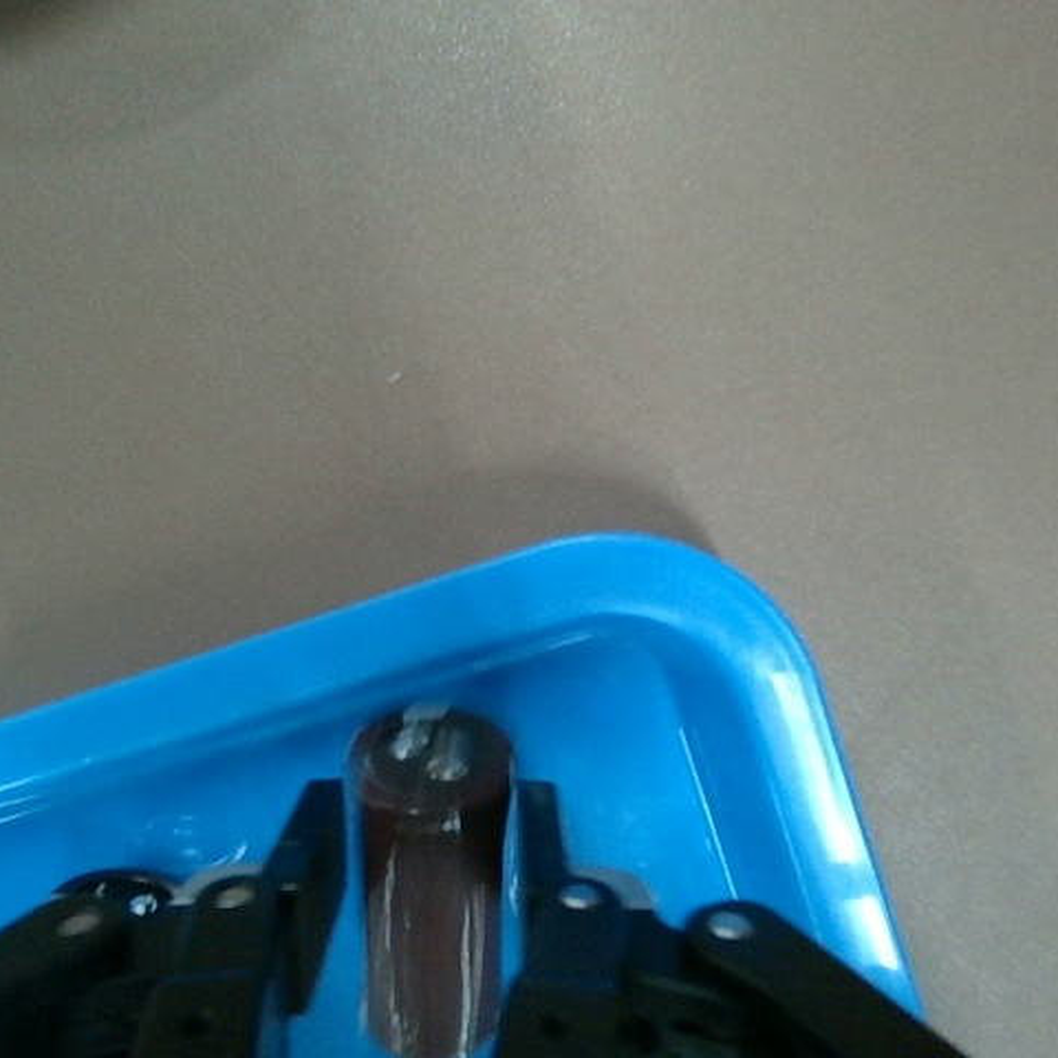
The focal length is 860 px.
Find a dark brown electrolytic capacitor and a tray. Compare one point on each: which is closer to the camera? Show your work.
Dark brown electrolytic capacitor: pixel (433, 770), depth: about 14.8 cm
Tray: pixel (646, 682), depth: about 17.4 cm
Compare the depths: 14.8 < 17.4
Answer: dark brown electrolytic capacitor
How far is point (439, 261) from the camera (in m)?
0.17
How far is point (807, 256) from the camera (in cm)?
16.4
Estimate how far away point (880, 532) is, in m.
0.17
